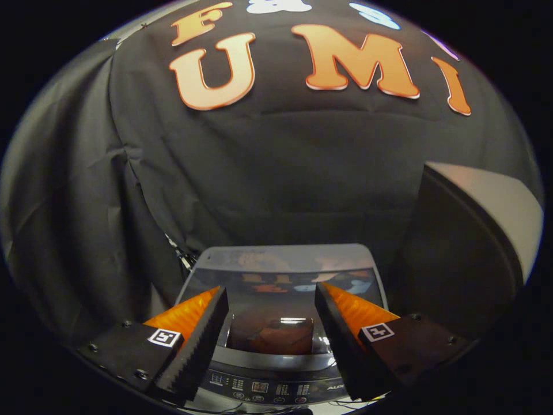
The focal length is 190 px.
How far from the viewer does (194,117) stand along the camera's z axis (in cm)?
53.9

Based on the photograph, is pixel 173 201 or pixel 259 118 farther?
pixel 173 201

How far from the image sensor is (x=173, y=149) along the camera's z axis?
0.614 m

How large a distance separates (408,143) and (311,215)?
17.39 inches

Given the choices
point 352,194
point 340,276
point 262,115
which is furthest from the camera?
point 352,194

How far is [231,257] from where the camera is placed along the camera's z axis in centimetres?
35.4

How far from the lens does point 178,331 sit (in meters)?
0.070

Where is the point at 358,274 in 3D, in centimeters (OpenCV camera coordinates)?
(14.6, 13.3, 29.0)

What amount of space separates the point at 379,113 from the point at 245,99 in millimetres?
406

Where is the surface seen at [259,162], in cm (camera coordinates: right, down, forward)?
(-5.4, -16.7, 58.9)

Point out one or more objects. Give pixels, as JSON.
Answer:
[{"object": "control panel", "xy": [264, 389]}, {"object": "black cloth wall", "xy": [86, 231]}, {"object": "top-loading washing machine", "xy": [288, 256]}]

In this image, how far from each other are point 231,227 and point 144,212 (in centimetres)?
37.9

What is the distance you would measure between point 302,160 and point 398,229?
474 mm

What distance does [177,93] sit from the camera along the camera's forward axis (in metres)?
0.489

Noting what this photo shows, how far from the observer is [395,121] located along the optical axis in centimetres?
43.1

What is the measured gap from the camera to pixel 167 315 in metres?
0.086

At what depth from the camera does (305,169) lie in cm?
57.4

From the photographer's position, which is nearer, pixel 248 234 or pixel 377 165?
pixel 377 165
